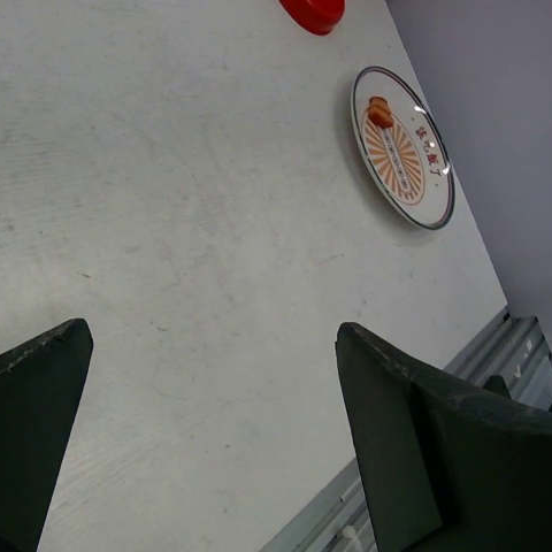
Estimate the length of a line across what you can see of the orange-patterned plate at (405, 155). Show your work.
Actual size ≈ 19.9 cm
Edge pixels: (366, 68), (439, 228)
Apparent size = sqrt((439 - 366)^2 + (228 - 68)^2) = 176 px
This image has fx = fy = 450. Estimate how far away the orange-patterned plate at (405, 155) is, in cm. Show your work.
Depth = focal length * actual size / apparent size = 450 * 19.9 / 176 = 50.9 cm
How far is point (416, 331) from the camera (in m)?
0.470
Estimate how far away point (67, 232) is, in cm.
26.1
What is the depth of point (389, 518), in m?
0.099
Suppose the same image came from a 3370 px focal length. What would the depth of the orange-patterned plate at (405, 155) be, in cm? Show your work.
Depth = focal length * actual size / apparent size = 3370 * 19.9 / 176 = 381.0 cm
